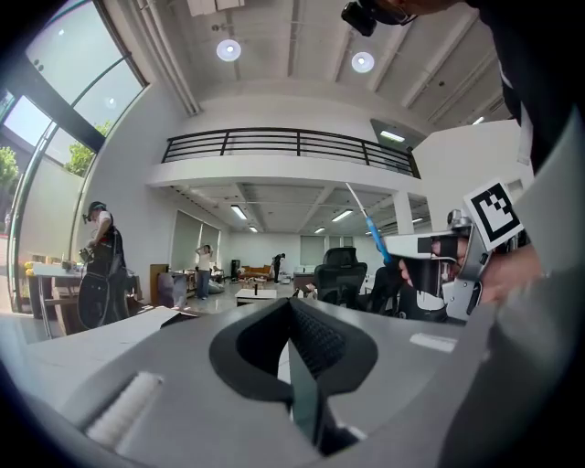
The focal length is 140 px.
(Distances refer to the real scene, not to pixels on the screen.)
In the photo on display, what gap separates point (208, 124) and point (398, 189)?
14.739 feet

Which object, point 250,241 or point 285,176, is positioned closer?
point 285,176

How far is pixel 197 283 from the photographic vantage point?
3387mm

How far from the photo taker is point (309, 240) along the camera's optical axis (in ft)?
21.364

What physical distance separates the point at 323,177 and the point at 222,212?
380.9cm

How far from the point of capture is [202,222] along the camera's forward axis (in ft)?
14.786

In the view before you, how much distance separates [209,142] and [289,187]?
2.024m

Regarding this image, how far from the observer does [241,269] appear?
6.230m

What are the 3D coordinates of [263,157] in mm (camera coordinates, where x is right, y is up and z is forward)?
(-440, 1282, 2172)

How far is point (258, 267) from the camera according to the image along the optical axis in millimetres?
6300

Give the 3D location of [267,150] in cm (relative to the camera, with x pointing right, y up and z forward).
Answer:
(-43.6, 162.5, 247.5)

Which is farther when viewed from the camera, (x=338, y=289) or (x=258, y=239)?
(x=258, y=239)

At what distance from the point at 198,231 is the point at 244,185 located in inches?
111.47

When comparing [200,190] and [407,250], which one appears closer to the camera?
[407,250]

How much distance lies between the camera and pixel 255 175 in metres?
2.127

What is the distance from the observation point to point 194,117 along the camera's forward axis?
8.492 feet

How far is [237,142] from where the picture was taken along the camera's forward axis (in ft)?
7.947

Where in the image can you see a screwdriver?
(373, 238)
